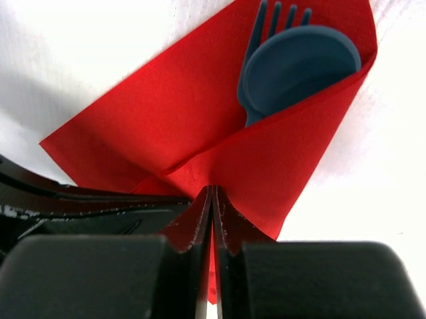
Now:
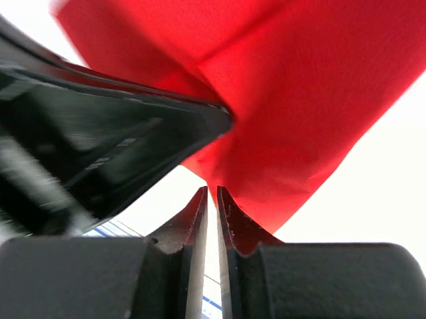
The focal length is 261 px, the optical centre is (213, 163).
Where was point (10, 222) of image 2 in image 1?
out of view
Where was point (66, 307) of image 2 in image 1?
on the gripper
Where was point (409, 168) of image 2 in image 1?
[328, 230]
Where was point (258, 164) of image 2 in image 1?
hidden
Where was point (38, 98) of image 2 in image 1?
[56, 228]
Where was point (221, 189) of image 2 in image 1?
moved
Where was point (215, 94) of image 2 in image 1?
[185, 190]
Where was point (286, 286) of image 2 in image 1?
on the gripper
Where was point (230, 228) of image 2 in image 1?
on the gripper
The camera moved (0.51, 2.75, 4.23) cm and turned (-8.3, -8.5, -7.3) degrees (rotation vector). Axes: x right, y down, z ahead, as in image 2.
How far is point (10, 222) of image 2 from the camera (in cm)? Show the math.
Same point in image 1: out of view, so can't triangulate
Depth ~ 9.2 cm
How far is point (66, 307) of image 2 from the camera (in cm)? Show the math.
Same point in image 1: it moves with the camera, so can't triangulate
Depth ~ 2.8 cm
